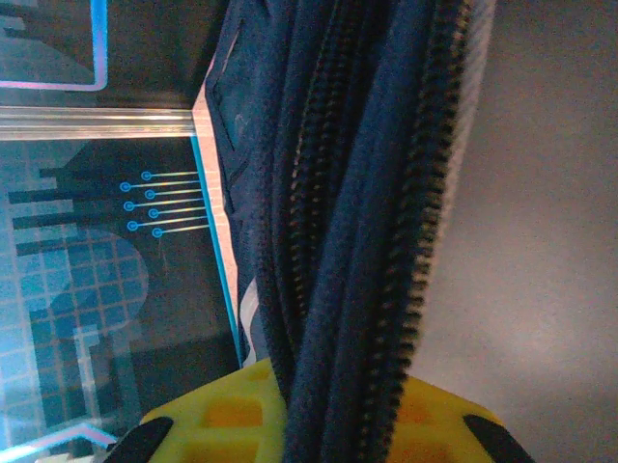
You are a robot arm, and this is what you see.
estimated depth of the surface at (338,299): 5.6cm
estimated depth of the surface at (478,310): 22.4cm
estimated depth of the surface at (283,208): 7.2cm
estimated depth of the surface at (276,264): 7.2cm
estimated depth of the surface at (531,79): 17.8cm
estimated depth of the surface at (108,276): 63.3cm
